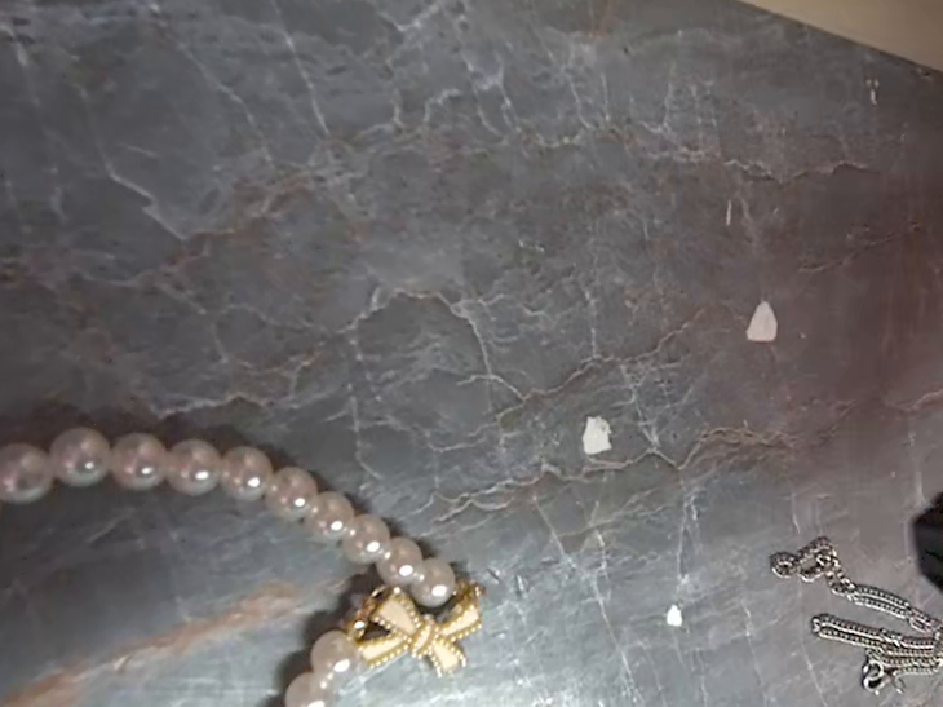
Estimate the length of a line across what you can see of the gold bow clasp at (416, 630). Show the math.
True span ≈ 2.3 cm
Edges: (349, 634), (481, 627)
Span in pixels = √((481 - 349)² + (634 - 627)²) = 132 px
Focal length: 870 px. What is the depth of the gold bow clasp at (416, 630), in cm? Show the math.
Distance = focal length × true span / span in pixels = 870 × 2.3 / 132 = 15.2 cm
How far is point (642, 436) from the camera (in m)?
0.179
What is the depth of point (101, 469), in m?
0.123
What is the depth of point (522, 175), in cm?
15.8
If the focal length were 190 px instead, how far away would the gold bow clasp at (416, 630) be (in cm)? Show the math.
Distance = focal length × true span / span in pixels = 190 × 2.3 / 132 = 3.3 cm
